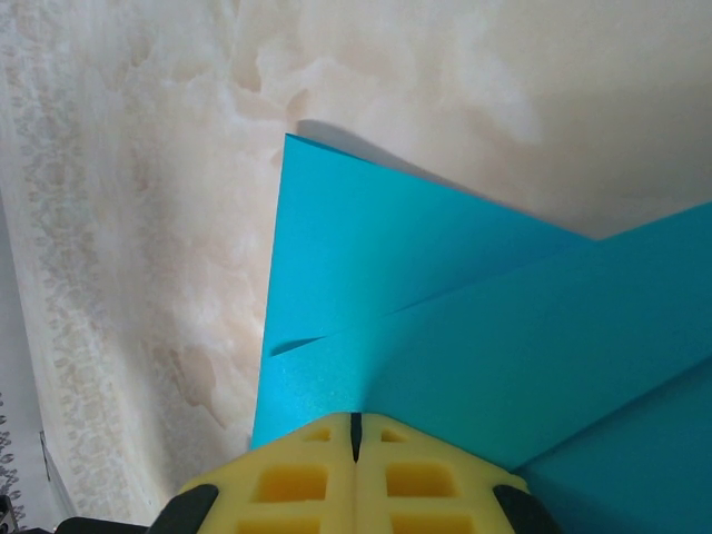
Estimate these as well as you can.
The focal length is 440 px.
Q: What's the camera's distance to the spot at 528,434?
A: approx. 2.6 inches
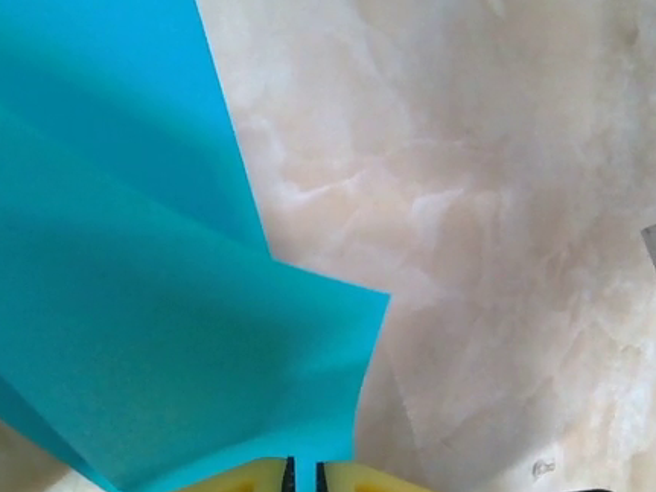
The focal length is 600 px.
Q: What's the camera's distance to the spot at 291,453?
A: approx. 5.0 inches
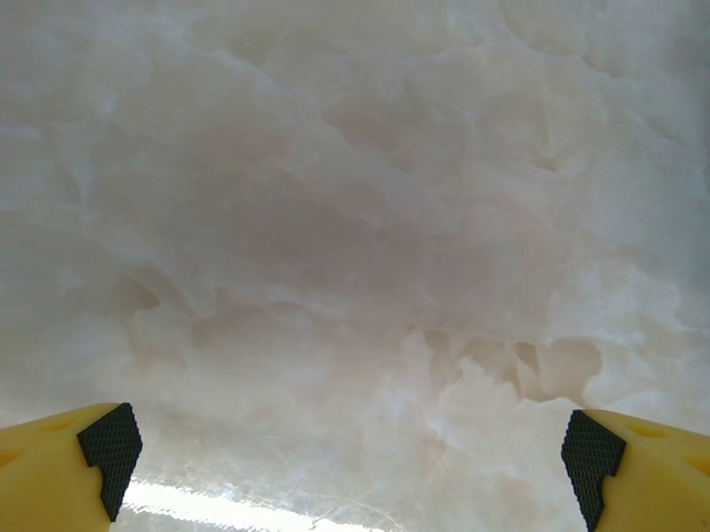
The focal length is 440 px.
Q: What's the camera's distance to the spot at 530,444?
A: approx. 6.4 inches
